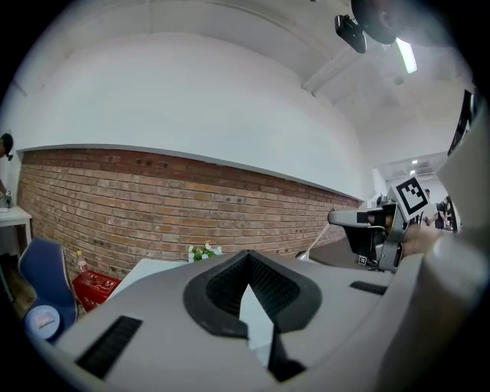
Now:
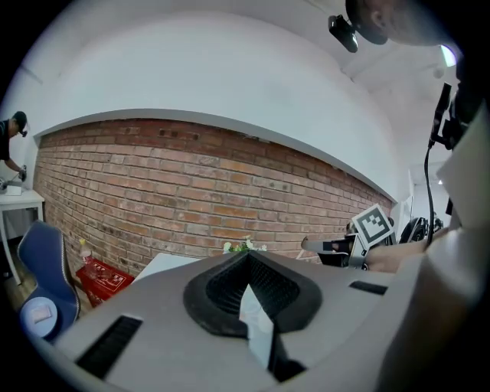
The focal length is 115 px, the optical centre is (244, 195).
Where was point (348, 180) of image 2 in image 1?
[302, 188]
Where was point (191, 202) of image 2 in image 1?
[164, 217]
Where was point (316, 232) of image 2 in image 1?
[272, 234]
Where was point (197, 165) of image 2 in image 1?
[167, 188]
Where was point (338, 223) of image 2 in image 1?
[294, 226]
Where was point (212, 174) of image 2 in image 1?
[179, 195]
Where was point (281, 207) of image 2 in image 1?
[237, 217]
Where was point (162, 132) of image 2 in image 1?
[139, 161]
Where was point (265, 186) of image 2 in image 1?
[222, 201]
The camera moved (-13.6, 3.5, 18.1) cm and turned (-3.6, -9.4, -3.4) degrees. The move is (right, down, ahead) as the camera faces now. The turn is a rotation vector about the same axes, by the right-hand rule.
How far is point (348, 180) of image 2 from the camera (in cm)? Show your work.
Match in image 1: (302, 188)
Lens distortion: too large to triangulate
Depth by eye: about 79.0 cm
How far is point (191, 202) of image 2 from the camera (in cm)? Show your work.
Match in image 1: (164, 217)
Lens distortion: too large to triangulate
Depth by eye: about 53.5 cm
